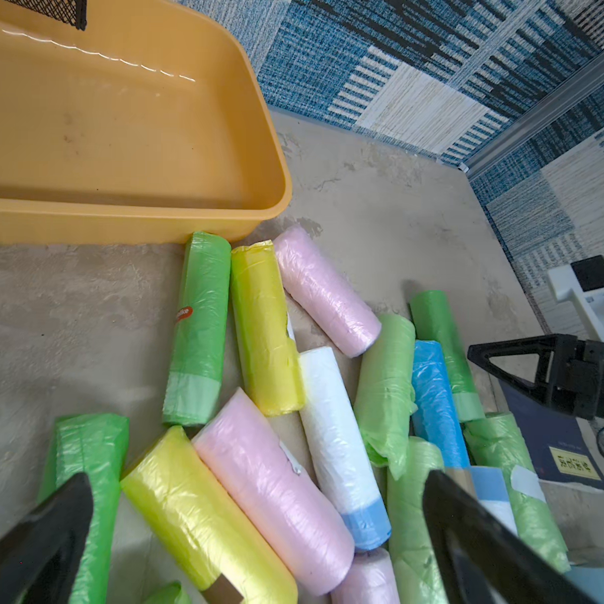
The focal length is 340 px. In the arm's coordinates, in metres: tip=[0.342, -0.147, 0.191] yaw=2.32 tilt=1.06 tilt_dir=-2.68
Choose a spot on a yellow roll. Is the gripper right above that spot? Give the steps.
Yellow roll: at (200, 525)
Spot straight below the gripper: (157, 493)
Error right in the picture ~ 0.028 m
Error up in the picture ~ -0.015 m
Picture right, in the arm's axes = (cos(yaw), sin(yaw)) = (cos(2.32), sin(2.32)) = (-0.681, 0.732)
Picture up, in the arm's axes = (-sin(yaw), cos(yaw)) = (-0.732, -0.681)
Move = error right * picture right + error up * picture up = 0.028 * (-0.681, 0.732) + (-0.015) * (-0.732, -0.681) = (-0.008, 0.031) m
Target = tip + move = (0.342, -0.147) + (-0.008, 0.031) = (0.334, -0.116) m
Distance to move = sqrt((-0.008)**2 + 0.031**2) = 0.032 m
Lined up (within 0.02 m)? 0.032 >= 0.02, so no
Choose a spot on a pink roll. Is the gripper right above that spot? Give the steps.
Pink roll: at (257, 470)
Spot straight below the gripper: (157, 493)
Error right in the picture ~ 0.063 m
Error up in the picture ~ 0.012 m
Picture right, in the arm's axes = (cos(yaw), sin(yaw)) = (cos(2.32), sin(2.32)) = (-0.681, 0.732)
Picture up, in the arm's axes = (-sin(yaw), cos(yaw)) = (-0.732, -0.681)
Move = error right * picture right + error up * picture up = 0.063 * (-0.681, 0.732) + 0.012 * (-0.732, -0.681) = (-0.052, 0.038) m
Target = tip + move = (0.342, -0.147) + (-0.052, 0.038) = (0.290, -0.109) m
Distance to move = sqrt((-0.052)**2 + 0.038**2) = 0.064 m
Lined up (within 0.02 m)? 0.064 >= 0.02, so no
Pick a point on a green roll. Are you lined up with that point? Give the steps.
Green roll: at (432, 313)
Spot straight below the gripper: (157, 493)
Error right in the picture ~ 0.311 m
Error up in the picture ~ 0.185 m
Picture right, in the arm's axes = (cos(yaw), sin(yaw)) = (cos(2.32), sin(2.32)) = (-0.681, 0.732)
Picture up, in the arm's axes = (-sin(yaw), cos(yaw)) = (-0.732, -0.681)
Move = error right * picture right + error up * picture up = 0.311 * (-0.681, 0.732) + 0.185 * (-0.732, -0.681) = (-0.347, 0.102) m
Target = tip + move = (0.342, -0.147) + (-0.347, 0.102) = (-0.005, -0.045) m
Distance to move = sqrt((-0.347)**2 + 0.102**2) = 0.362 m
Lined up (within 0.02 m)? 0.362 >= 0.02, so no
